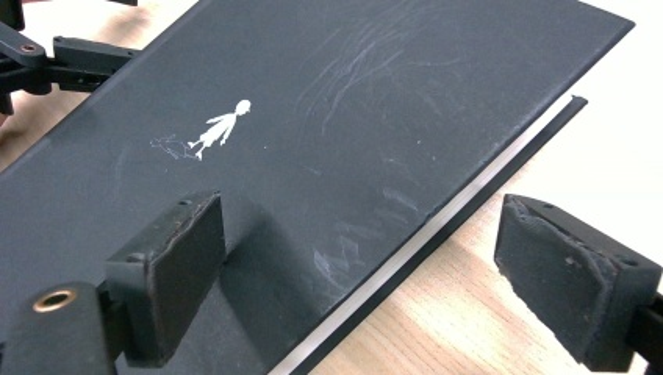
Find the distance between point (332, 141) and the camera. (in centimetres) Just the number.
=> 9.6
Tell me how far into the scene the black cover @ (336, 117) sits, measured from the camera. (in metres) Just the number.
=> 0.100
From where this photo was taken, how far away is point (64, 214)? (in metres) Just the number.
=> 0.116
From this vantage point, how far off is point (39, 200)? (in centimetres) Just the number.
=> 12.3
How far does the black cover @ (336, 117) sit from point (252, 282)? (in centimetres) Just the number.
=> 5.1
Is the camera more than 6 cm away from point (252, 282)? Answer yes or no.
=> yes
